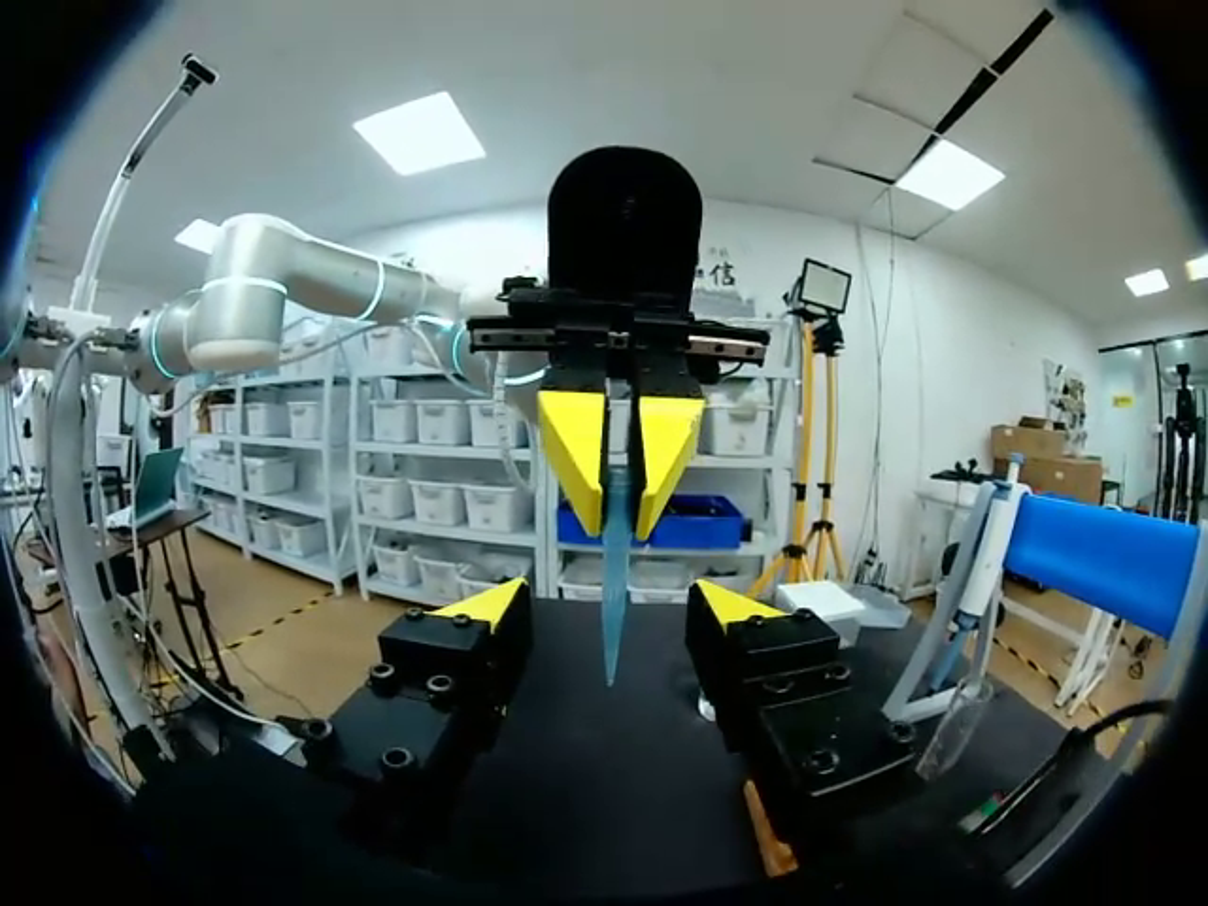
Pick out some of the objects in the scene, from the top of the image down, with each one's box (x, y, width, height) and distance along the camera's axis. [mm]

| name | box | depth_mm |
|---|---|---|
| yellow tripod | [747, 319, 99, 279] | 1595 |
| white storage bin | [364, 325, 49, 47] | 1911 |
| white storage bin | [415, 400, 55, 45] | 1932 |
| white storage bin | [370, 400, 47, 44] | 1969 |
| white storage bin | [466, 400, 62, 49] | 1893 |
| white box | [700, 402, 72, 55] | 1712 |
| white storage bin | [357, 476, 56, 43] | 1882 |
| white storage bin | [410, 479, 56, 46] | 1897 |
| white storage bin | [461, 483, 71, 49] | 1868 |
| blue plastic bin | [557, 495, 187, 54] | 1703 |
| white storage bin | [276, 515, 51, 42] | 2050 |
| white storage bin | [374, 544, 45, 43] | 1957 |
| white storage bin | [413, 549, 49, 53] | 1864 |
| white box | [776, 581, 90, 66] | 488 |

